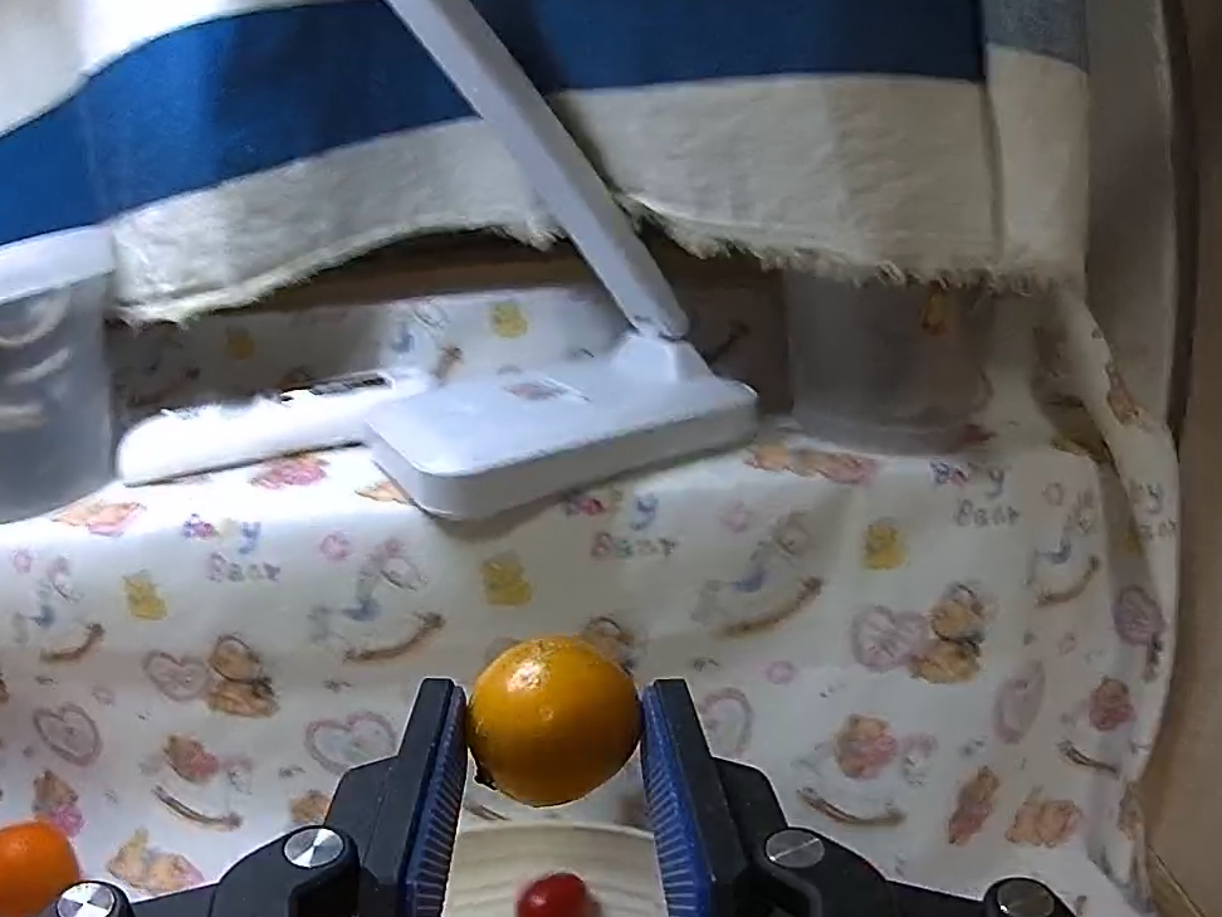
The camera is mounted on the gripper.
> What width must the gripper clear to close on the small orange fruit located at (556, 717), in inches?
1 in.
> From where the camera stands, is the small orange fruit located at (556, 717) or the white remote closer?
The small orange fruit.
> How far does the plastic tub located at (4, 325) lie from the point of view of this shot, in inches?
9 in.
